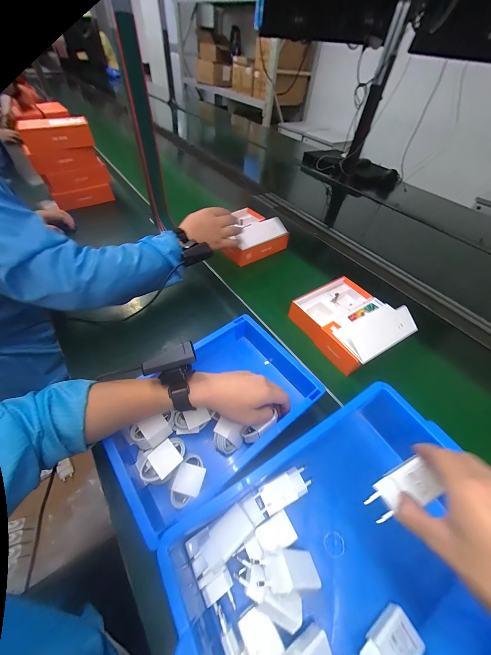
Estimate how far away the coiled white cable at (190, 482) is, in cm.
33.7
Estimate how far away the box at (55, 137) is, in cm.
76.9
